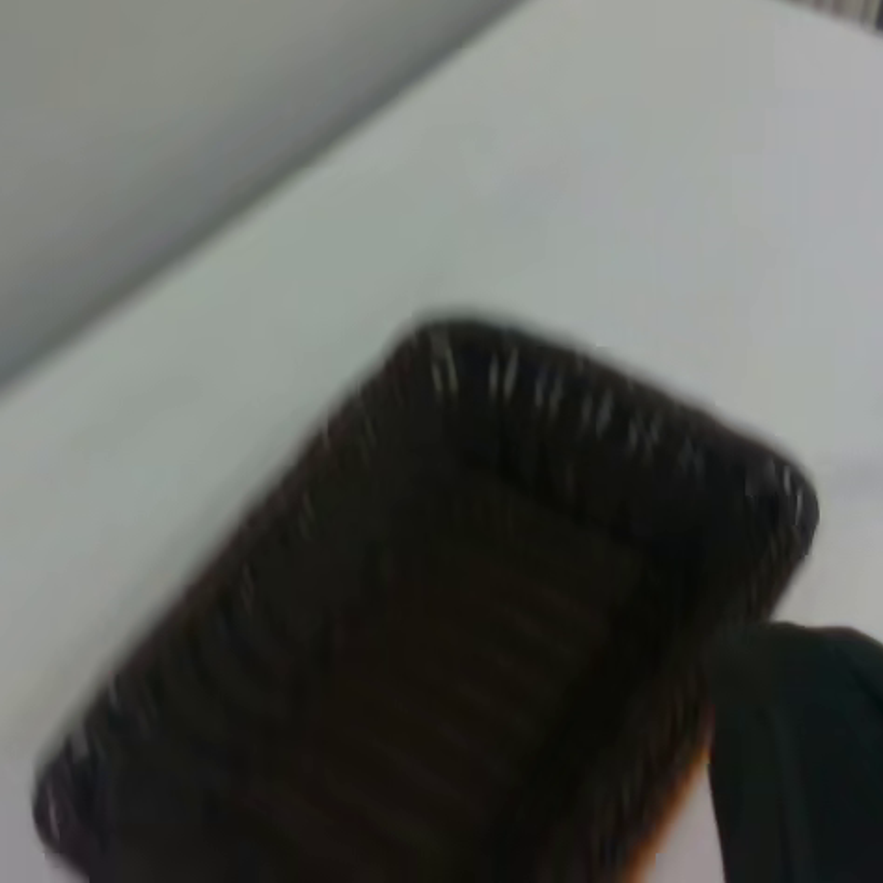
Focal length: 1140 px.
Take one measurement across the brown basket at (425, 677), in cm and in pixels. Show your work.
True size ≈ 20.9 cm
Edge pixels: (248, 519), (646, 833)
Size in the image = sqrt((646 - 248)^2 + (833 - 519)^2) = 507 px
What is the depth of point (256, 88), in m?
0.840
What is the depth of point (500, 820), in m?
0.504
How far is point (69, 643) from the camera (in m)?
0.609
